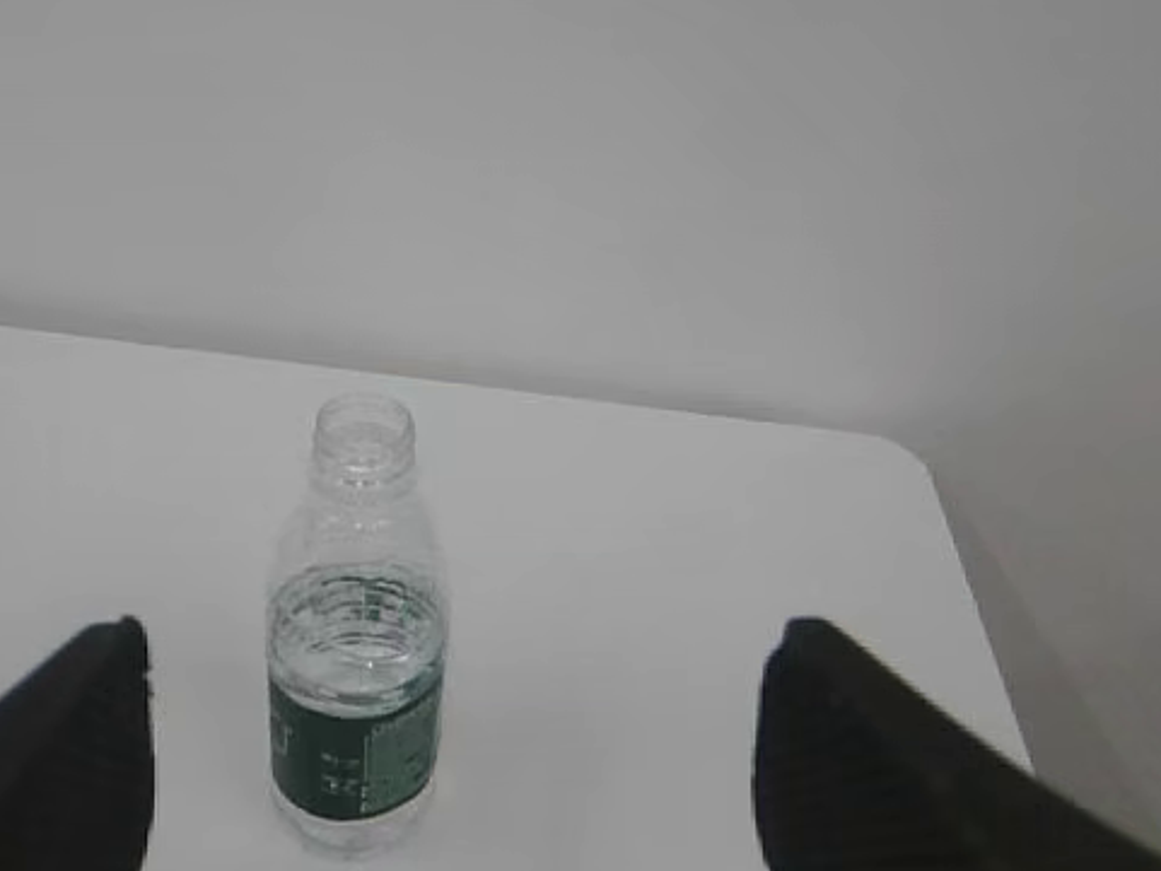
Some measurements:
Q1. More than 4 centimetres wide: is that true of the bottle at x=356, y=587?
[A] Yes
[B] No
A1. A

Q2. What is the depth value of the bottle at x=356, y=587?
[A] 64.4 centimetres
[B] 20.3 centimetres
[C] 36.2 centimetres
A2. C

